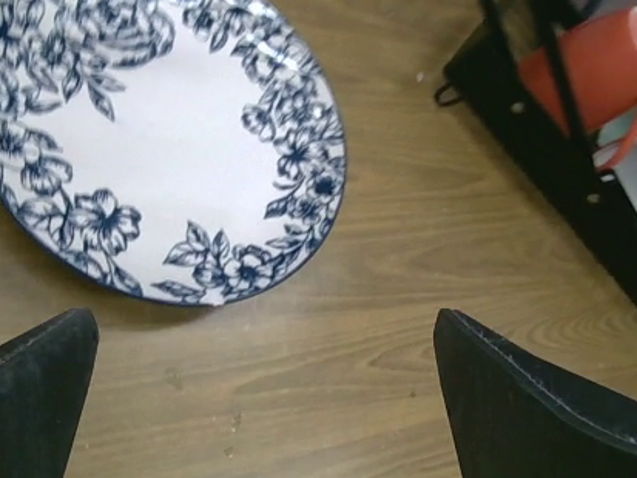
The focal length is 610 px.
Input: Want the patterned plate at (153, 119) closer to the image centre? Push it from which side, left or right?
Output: left
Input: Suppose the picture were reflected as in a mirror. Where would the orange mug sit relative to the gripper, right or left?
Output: left
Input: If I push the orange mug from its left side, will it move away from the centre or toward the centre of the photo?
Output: away from the centre
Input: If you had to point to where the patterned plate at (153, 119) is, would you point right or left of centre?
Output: left
